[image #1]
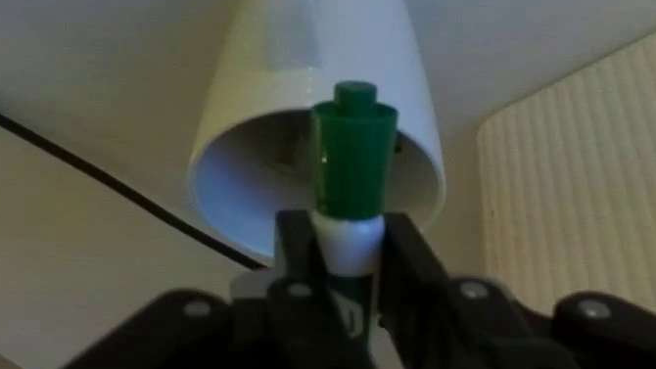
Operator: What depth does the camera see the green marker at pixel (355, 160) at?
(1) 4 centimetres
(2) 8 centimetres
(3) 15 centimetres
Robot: 3
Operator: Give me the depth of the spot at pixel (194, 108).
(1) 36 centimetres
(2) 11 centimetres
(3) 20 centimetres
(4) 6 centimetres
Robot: 1
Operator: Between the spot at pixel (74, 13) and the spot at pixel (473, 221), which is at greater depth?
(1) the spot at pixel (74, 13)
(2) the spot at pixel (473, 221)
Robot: 2
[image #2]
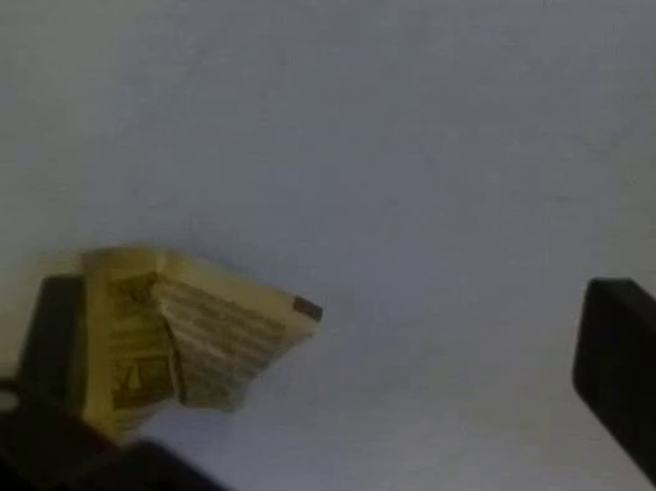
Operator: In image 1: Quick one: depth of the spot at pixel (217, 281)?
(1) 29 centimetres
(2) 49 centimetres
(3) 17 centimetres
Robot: 2
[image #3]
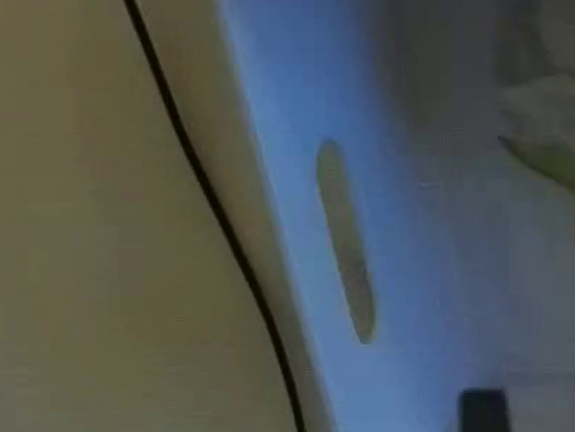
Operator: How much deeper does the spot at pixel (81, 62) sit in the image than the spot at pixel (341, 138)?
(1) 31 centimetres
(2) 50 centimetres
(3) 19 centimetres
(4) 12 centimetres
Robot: 3
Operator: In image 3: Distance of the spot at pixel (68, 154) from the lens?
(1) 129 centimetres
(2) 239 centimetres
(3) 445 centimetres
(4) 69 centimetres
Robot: 4
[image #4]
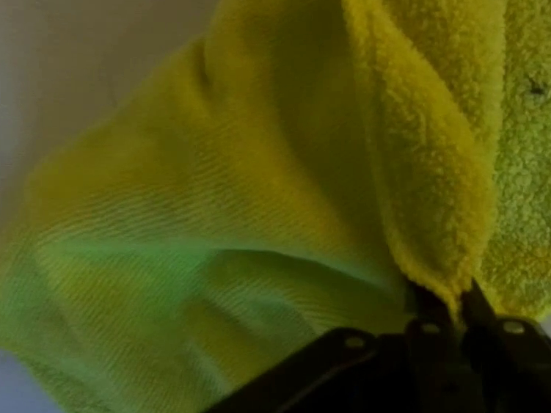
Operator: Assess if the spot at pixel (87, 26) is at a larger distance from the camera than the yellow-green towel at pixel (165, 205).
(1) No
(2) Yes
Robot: 2
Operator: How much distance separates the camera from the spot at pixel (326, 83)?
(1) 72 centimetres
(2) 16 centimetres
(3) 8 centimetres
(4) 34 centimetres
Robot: 2
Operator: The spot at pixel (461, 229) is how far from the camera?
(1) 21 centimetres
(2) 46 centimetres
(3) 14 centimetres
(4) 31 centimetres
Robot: 3
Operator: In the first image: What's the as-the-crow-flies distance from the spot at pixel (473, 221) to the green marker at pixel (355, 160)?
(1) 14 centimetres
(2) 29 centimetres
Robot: 2
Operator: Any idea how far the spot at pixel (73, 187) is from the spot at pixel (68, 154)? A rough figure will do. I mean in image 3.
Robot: 2 centimetres
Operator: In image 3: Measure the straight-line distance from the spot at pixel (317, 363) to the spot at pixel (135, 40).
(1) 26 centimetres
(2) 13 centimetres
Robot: 1
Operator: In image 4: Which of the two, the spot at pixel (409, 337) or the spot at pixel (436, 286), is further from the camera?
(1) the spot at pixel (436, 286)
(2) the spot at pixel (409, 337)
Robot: 1
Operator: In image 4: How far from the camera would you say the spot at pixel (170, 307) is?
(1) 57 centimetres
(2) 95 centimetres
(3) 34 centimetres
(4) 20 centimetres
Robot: 4
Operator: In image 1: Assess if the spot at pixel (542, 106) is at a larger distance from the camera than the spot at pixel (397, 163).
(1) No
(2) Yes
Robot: 2
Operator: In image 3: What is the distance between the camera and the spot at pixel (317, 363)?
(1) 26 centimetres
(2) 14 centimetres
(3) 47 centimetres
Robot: 3
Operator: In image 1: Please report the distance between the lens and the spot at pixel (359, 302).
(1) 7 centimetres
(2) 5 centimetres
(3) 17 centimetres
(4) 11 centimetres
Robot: 3
